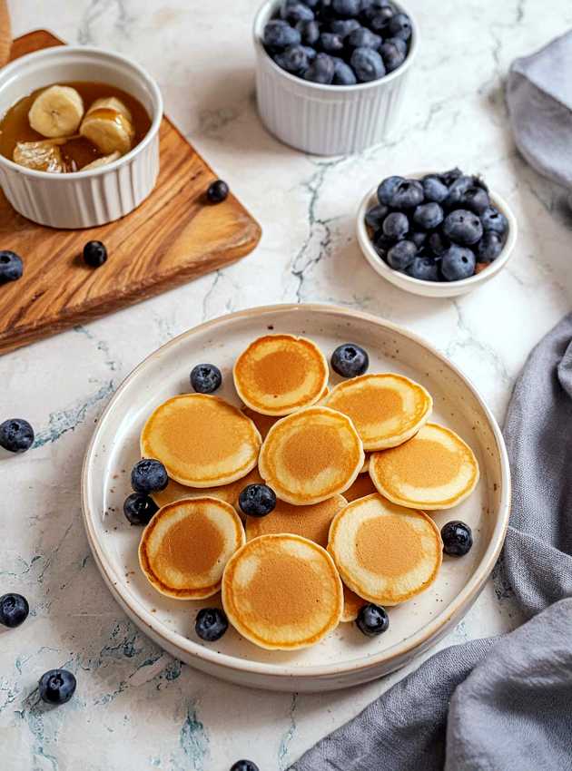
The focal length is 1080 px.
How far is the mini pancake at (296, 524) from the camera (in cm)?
57.7
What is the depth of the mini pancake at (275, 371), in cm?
62.1
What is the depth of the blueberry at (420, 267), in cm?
68.2
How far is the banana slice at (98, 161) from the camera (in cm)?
66.8
